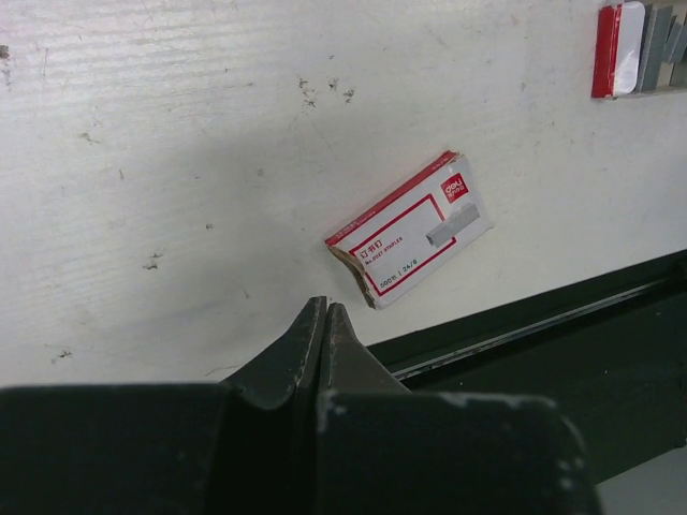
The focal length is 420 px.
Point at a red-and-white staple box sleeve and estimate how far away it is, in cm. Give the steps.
Position in the image: (413, 231)
Edge pixels: (357, 272), (475, 186)
Apparent size = √((475 - 357)² + (272 - 186)²) = 146 px
Real size ≈ 6.3 cm
Depth = focal length · real size / apparent size = 420 · 6.3 / 146 = 18.1 cm
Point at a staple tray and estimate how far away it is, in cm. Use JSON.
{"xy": [642, 48], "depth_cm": 18.8}
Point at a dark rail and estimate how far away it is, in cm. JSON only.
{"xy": [558, 354], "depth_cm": 24.7}
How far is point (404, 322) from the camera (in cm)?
20.6
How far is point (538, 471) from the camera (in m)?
0.030
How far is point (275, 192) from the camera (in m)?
0.168
